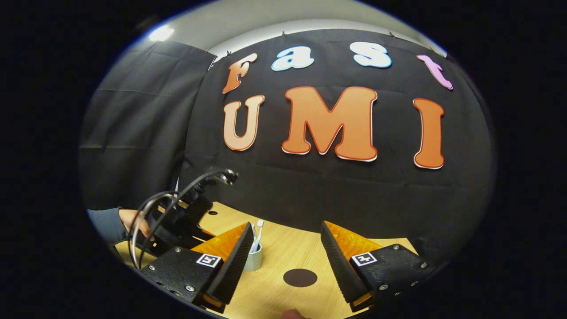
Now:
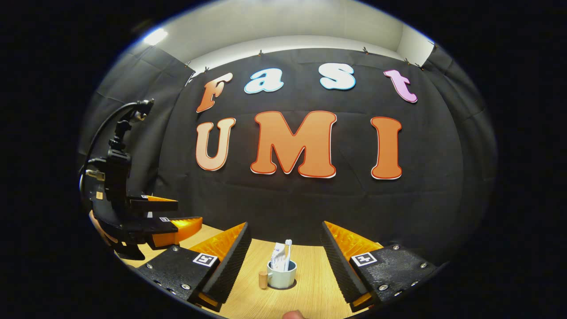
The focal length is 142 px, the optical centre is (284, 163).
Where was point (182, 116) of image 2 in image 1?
[208, 98]
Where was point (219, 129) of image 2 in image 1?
[247, 108]
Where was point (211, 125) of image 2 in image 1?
[238, 104]
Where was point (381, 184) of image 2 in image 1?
[422, 174]
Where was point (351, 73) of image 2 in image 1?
[385, 53]
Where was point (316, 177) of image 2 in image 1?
[355, 160]
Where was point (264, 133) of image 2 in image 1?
[296, 109]
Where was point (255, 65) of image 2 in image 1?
[280, 44]
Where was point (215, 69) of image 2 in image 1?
[238, 52]
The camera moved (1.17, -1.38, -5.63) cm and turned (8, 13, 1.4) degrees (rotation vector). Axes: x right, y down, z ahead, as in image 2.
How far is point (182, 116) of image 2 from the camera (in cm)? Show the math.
In image 1: (208, 98)
Lens distortion: too large to triangulate
Estimated depth ≈ 77.1 cm
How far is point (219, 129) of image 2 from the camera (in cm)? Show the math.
In image 1: (247, 108)
Lens distortion: too large to triangulate
Estimated depth ≈ 69.7 cm
